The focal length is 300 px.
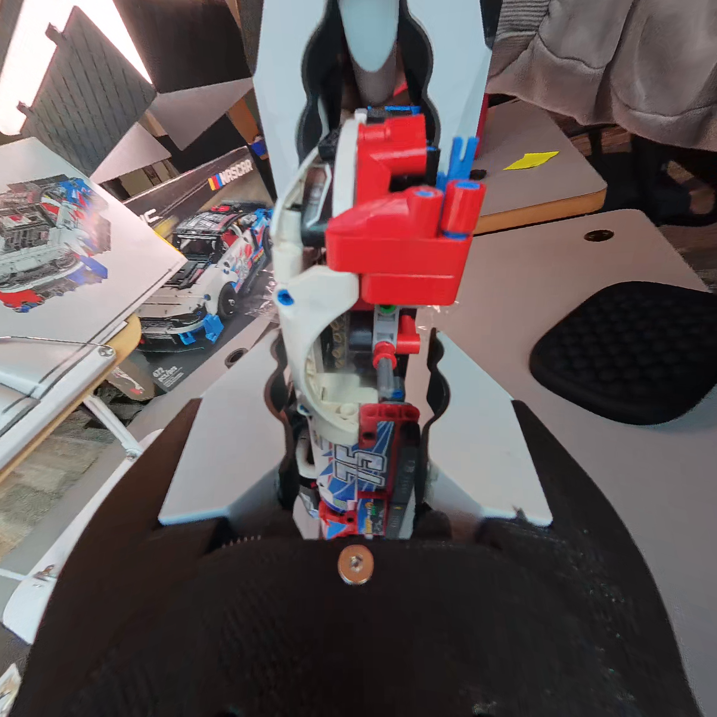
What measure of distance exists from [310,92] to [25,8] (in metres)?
0.358

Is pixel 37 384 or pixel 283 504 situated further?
pixel 37 384

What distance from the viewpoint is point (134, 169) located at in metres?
0.472

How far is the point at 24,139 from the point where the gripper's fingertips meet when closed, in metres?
0.499

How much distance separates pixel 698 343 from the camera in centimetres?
26.1

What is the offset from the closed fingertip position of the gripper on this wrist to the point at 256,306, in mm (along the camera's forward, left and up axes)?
(463, 209, 92)

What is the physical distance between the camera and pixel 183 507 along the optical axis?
0.062 metres

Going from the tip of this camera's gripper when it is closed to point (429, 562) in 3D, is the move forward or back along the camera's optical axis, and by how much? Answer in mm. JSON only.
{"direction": "back", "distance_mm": 102}

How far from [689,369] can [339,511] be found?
0.307 meters

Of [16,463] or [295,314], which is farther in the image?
[16,463]

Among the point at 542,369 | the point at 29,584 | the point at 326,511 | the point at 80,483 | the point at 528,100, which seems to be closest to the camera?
the point at 326,511

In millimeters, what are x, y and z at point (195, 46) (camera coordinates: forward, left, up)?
(314, 170, 326)

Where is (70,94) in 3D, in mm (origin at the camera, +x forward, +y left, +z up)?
(308, 295, 270)

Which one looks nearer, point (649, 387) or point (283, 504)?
point (283, 504)

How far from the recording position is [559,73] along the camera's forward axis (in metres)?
0.209

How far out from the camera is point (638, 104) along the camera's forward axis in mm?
204

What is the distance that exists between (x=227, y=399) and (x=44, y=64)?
1.464 feet

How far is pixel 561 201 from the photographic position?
1.637ft

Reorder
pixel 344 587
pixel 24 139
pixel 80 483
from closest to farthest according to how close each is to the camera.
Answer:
1. pixel 344 587
2. pixel 24 139
3. pixel 80 483

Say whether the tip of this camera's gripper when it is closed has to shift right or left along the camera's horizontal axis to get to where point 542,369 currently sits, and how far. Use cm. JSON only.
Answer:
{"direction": "right", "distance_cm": 18.3}

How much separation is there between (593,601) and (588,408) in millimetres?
274

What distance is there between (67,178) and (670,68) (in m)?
0.566

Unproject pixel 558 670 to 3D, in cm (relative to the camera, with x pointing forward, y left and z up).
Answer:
(4.0, -2.7, -4.1)

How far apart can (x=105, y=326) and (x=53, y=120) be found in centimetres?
24.3

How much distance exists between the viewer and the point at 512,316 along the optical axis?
0.387m

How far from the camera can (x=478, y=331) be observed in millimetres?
386

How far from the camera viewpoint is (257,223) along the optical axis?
580 millimetres
